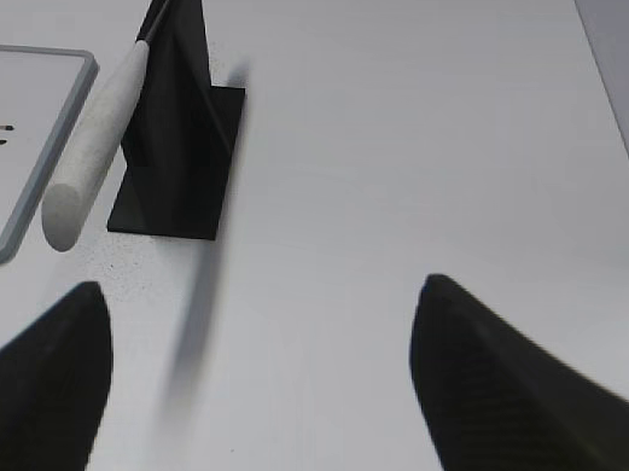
What width must the gripper clear to close on the knife handle?
=> approx. 0.023 m
